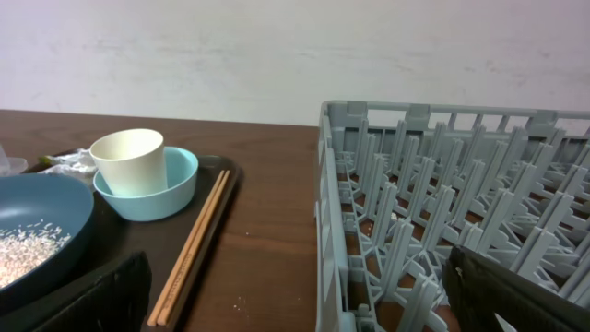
1. In the camera image, with column numbers increasing leftward, does the white cup located at 135,143 have a larger or smaller column number than the gripper?
Larger
2. Dragging the white cup located at 135,143 to the left in the image: toward the centre or away from the centre?
Away from the centre
3. Would the black tray located at 122,236 be right of centre in a horizontally flipped copy of this image?
Yes
